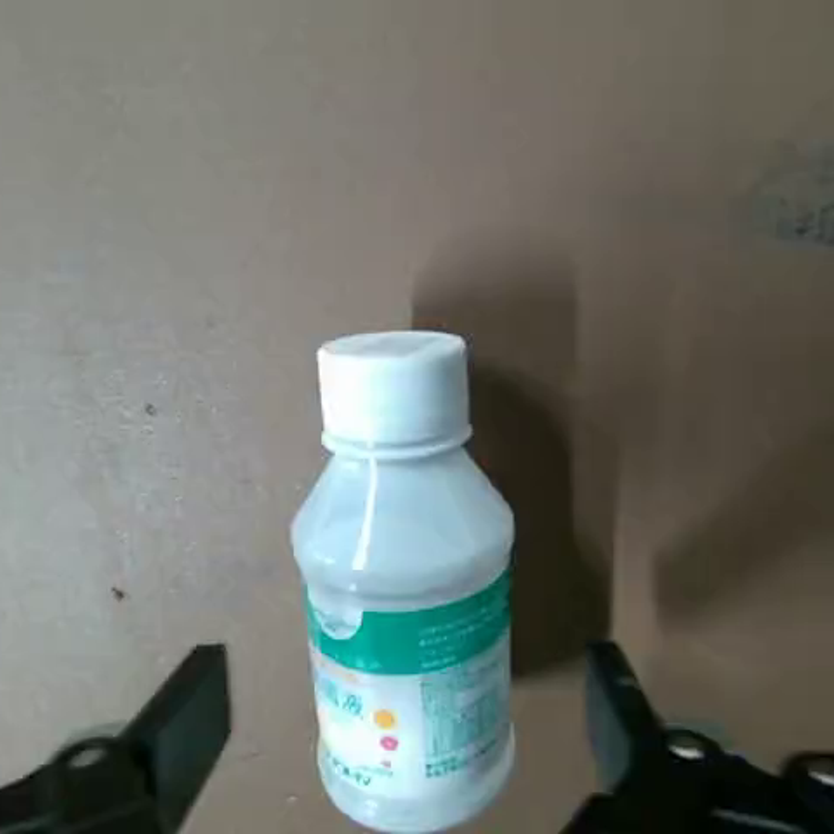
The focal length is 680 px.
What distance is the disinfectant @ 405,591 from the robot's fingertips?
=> 41 mm
